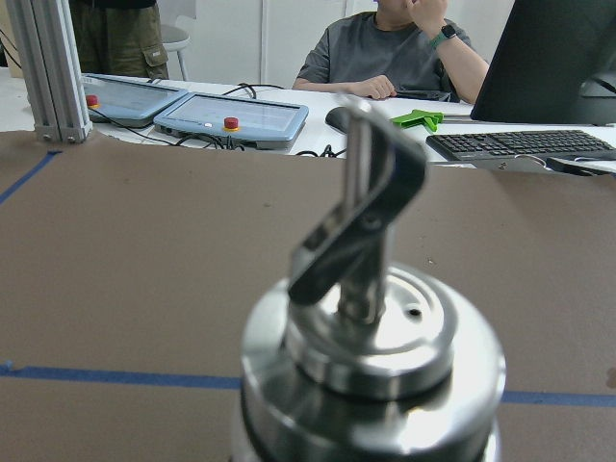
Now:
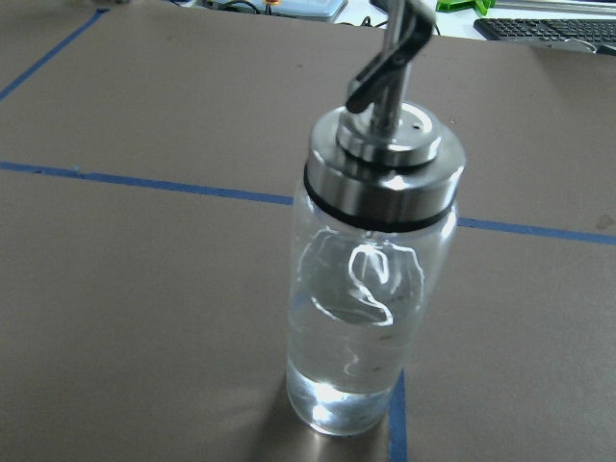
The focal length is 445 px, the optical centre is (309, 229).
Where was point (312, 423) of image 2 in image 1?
out of view
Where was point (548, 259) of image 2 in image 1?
[569, 438]
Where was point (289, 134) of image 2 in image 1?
[261, 291]
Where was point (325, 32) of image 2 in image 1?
[289, 166]
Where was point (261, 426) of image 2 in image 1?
out of view
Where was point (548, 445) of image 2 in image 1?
out of view
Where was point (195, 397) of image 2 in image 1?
out of view
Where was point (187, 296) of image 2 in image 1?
out of view
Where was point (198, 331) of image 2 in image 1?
out of view
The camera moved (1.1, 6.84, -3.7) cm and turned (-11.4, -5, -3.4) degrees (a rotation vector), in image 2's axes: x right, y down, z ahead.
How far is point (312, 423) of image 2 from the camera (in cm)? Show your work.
In image 1: out of view, so can't triangulate
Depth by eye ≈ 23.7 cm
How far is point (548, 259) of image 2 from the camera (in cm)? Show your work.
In image 1: (569, 438)
Lens distortion: small
With the camera's turn undone = (569, 438) rotated by (11.4, 5, 3.4) degrees = (592, 361)
Disparity in y = 361 − 259 = 102 px
Pixels from centre = 361 − 229 = 132 px
Depth = (focal length × move down − pixels from centre × move ahead) / disparity = (445 × 6.84 − 132 × (-3.7)) / 102 = (3043.8 − (-488.4)) / 102 = 3532.2 / 102 = 34.6 cm
